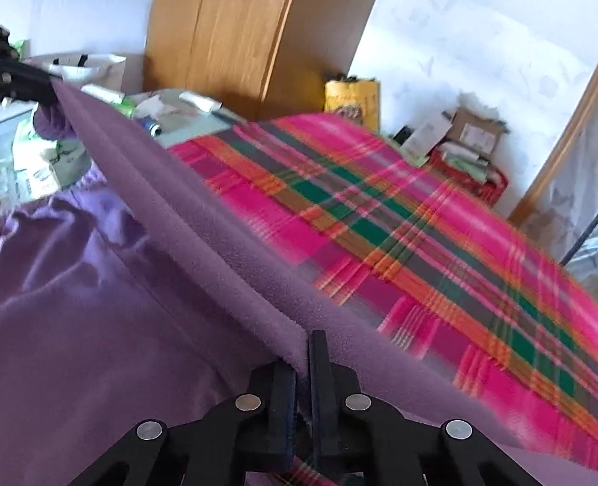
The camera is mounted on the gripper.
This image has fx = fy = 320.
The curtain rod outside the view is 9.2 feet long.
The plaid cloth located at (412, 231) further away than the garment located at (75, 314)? Yes.
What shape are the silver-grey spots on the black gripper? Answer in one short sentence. They are round.
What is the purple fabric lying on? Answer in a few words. a colourful plaid cloth
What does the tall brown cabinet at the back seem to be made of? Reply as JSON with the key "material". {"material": "wood"}
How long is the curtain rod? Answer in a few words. 9.2 feet
